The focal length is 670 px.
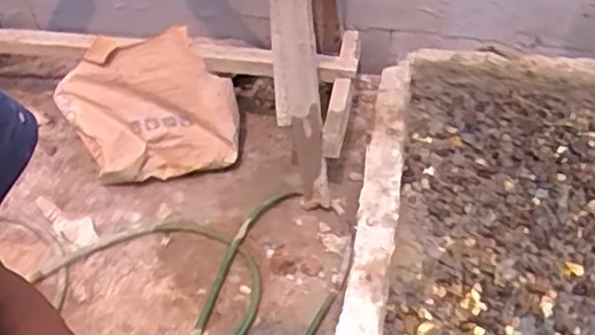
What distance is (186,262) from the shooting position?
158.1 cm

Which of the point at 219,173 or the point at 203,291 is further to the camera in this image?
the point at 219,173

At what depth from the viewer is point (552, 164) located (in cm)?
146.8

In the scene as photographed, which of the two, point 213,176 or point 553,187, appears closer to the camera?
point 553,187

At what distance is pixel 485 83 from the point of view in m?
1.654

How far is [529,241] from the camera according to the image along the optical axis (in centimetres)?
136.3

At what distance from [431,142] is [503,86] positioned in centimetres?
25.2

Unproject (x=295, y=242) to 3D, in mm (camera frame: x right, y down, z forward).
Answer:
(-6, 182, 1620)

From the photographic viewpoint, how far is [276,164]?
1.716 m

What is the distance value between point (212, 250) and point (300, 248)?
21.3 cm

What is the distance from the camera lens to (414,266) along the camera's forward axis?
4.452ft

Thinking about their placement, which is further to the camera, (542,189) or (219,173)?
(219,173)

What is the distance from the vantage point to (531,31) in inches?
67.32

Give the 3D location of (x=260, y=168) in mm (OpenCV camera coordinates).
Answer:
(-94, 1, 1720)

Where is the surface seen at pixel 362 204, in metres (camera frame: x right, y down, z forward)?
(0.139, 0.079, 1.421)

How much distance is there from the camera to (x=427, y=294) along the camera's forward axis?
1300 mm

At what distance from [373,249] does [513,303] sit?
282mm

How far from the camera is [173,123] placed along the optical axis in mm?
1688

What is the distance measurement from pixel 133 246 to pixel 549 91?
107.5 cm

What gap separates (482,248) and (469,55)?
53.6 cm

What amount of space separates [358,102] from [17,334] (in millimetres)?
1569
